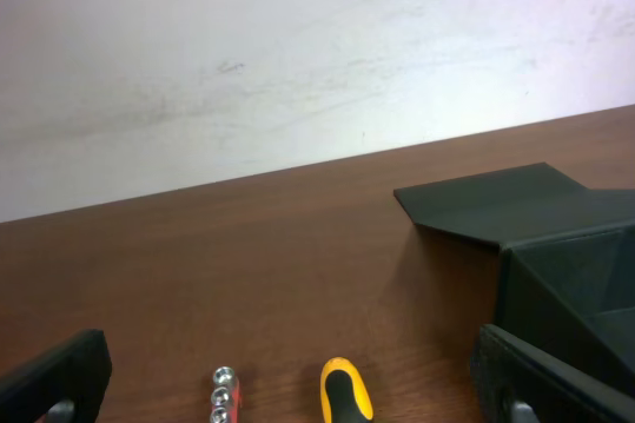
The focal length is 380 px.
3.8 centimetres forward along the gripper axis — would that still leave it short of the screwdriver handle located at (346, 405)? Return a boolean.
True
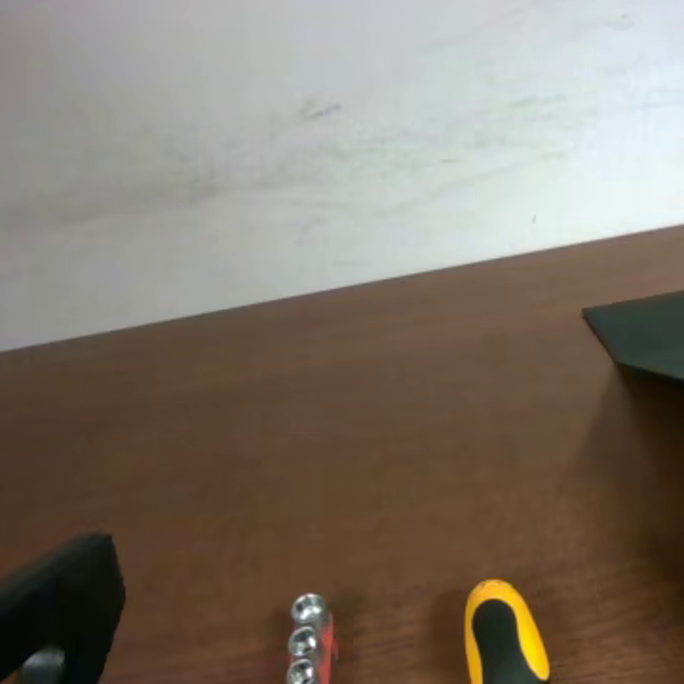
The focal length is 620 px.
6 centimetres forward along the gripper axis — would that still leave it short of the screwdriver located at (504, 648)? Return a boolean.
True
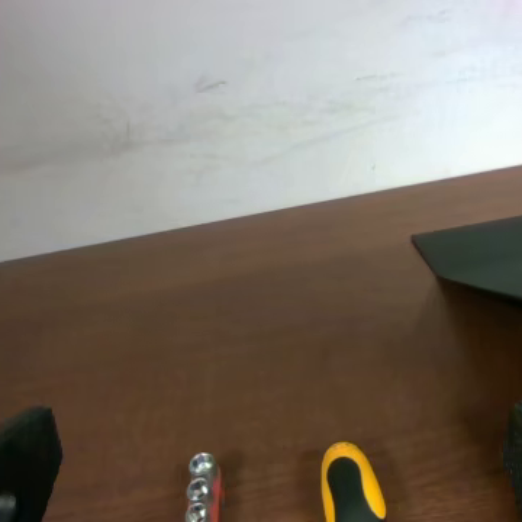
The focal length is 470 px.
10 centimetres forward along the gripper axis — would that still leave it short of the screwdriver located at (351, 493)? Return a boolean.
False
